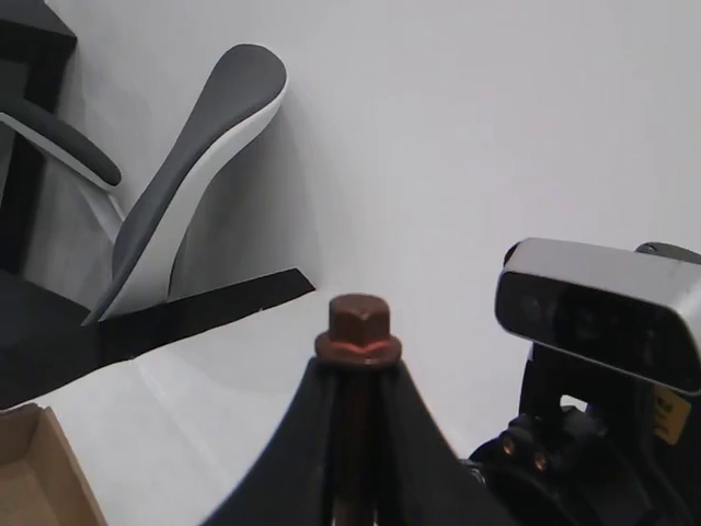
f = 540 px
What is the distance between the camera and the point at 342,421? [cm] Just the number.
10.5

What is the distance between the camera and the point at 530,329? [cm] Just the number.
16.8

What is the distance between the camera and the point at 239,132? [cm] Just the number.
46.8

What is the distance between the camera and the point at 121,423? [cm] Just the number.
43.3

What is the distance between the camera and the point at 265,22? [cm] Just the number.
69.1

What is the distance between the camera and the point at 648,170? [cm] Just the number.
44.3

